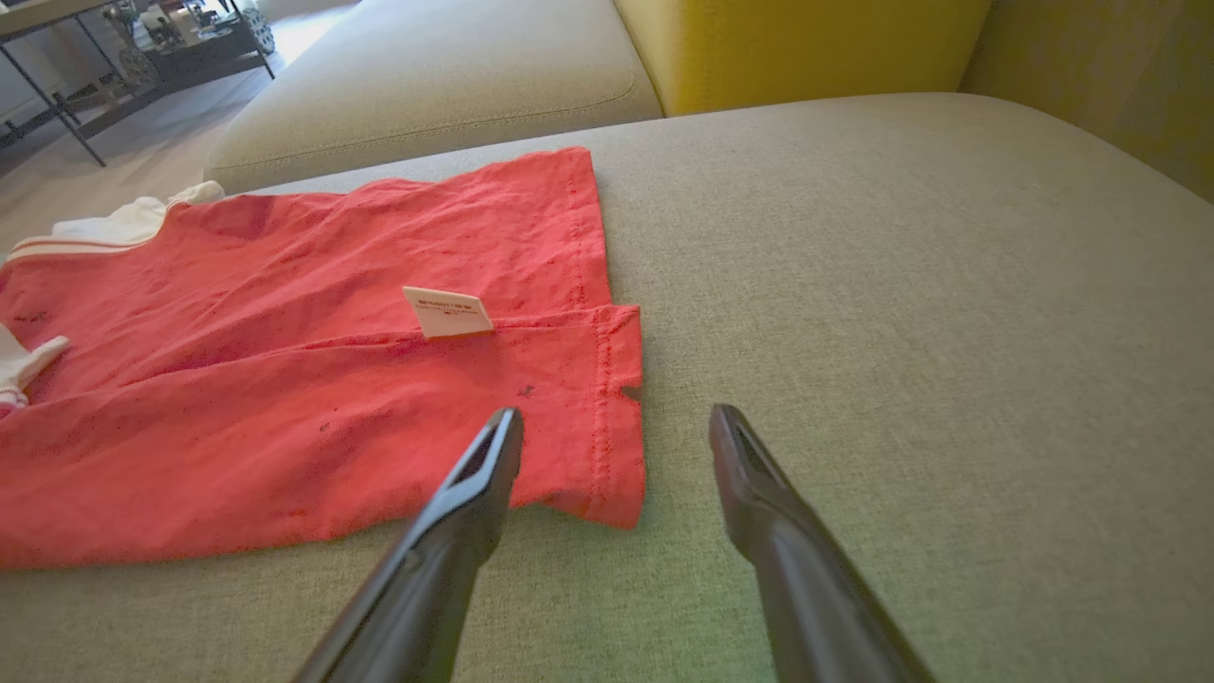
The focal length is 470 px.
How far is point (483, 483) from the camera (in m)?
0.09
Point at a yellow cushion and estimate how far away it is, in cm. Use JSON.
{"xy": [807, 48], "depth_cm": 44.8}
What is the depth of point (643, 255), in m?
0.23
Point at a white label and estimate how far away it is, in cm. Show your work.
Location: (447, 311)
Opposite edges: (414, 311), (491, 322)
Size in the image = √((491 − 414)² + (322 − 311)²) = 78 px
Physical size ≈ 3.0 cm
Depth = focal length × physical size / size in the image = 470 × 3.0 / 78 = 18.1 cm
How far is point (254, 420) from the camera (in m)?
0.17
